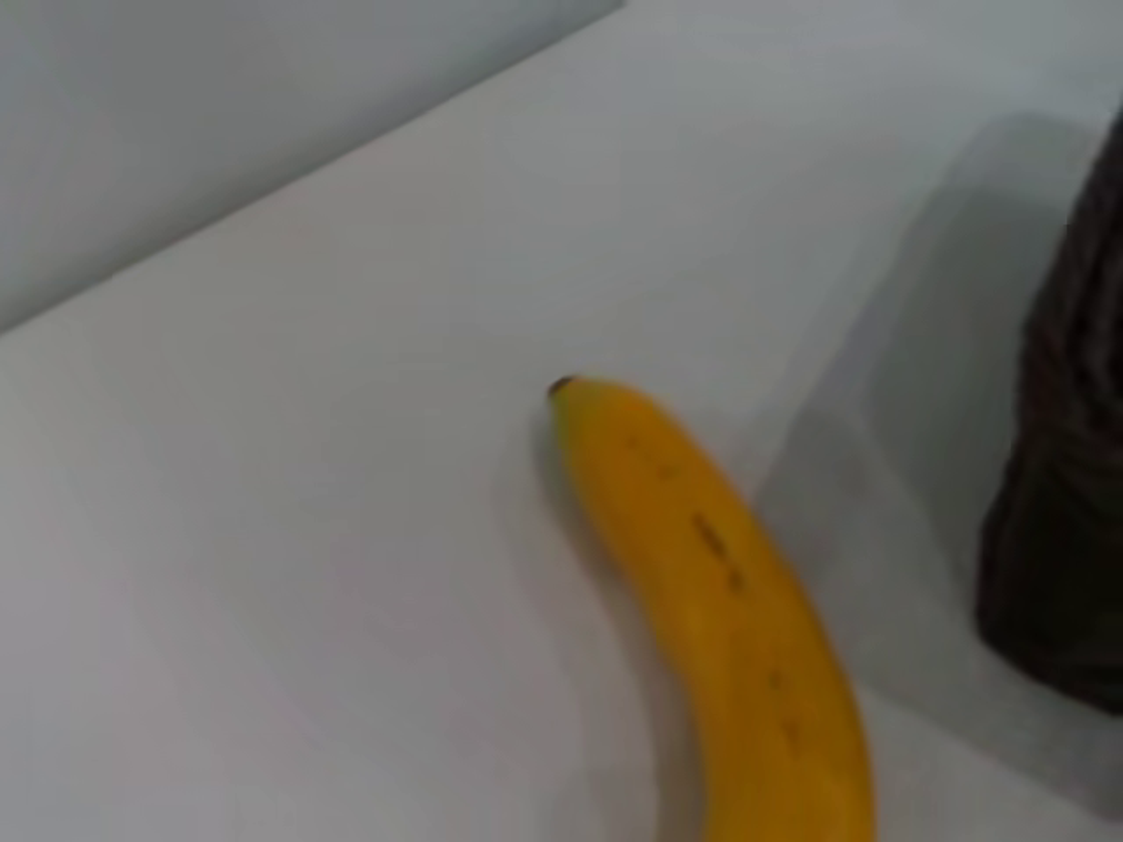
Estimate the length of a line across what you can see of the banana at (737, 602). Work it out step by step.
True span ≈ 3.7 cm
Opposite edges: (654, 635), (795, 580)
Span in pixels = √((795 - 654)² + (635 - 580)²) = 151 px
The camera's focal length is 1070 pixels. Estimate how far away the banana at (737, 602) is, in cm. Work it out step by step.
Depth = focal length × true span / span in pixels = 1070 × 3.7 / 151 = 26.2 cm
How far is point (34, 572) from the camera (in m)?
0.286
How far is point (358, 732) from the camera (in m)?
0.265
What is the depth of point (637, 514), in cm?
27.4
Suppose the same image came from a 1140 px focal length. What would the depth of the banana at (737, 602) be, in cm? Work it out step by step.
Depth = focal length × true span / span in pixels = 1140 × 3.7 / 151 = 27.9 cm
